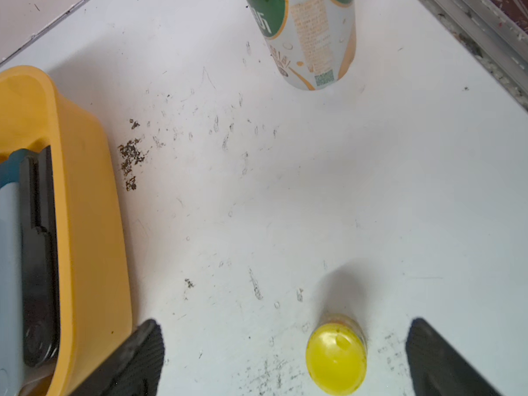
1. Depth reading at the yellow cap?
16.0 cm
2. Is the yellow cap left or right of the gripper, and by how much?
2.6 cm right
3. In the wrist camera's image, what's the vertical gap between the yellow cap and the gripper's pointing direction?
6.9 cm down
